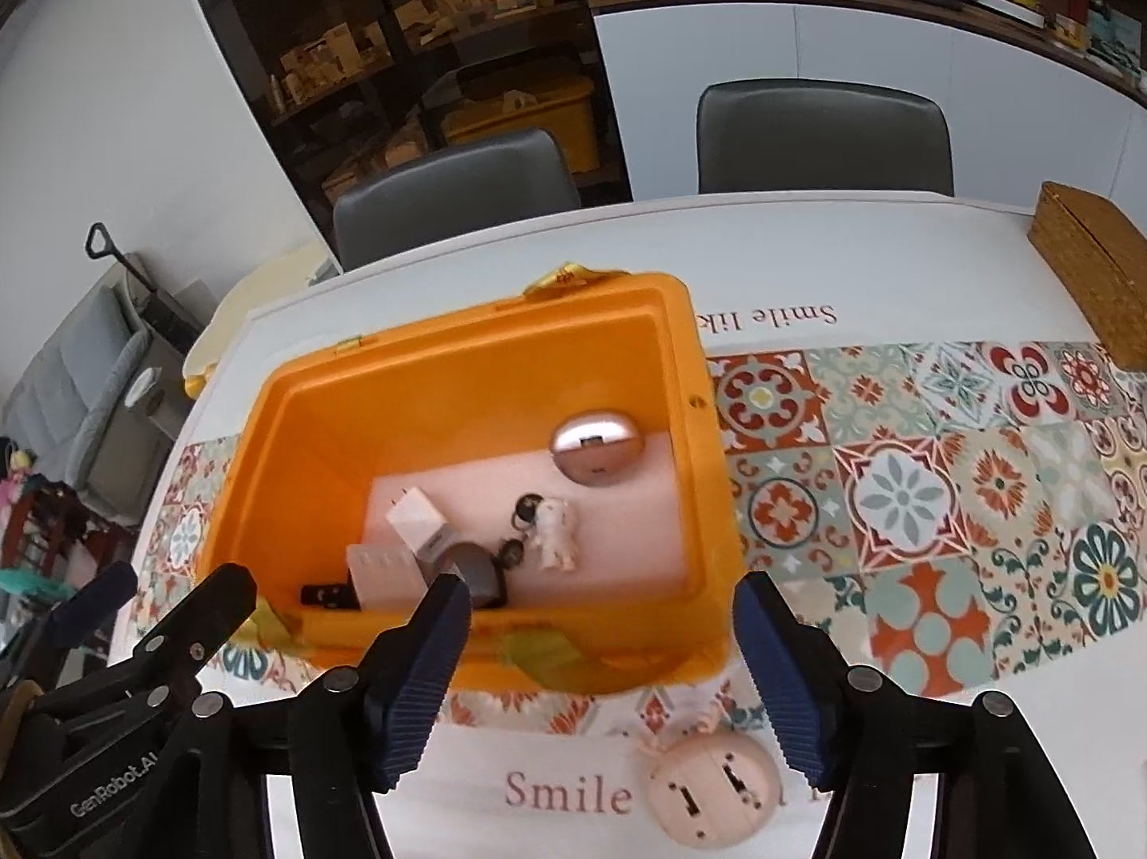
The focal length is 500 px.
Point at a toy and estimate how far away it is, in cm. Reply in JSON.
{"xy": [551, 537], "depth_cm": 31.0}
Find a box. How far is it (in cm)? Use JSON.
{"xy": [484, 382], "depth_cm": 30.5}
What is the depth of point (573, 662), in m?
0.16
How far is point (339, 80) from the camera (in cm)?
80.2
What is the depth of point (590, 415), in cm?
32.4
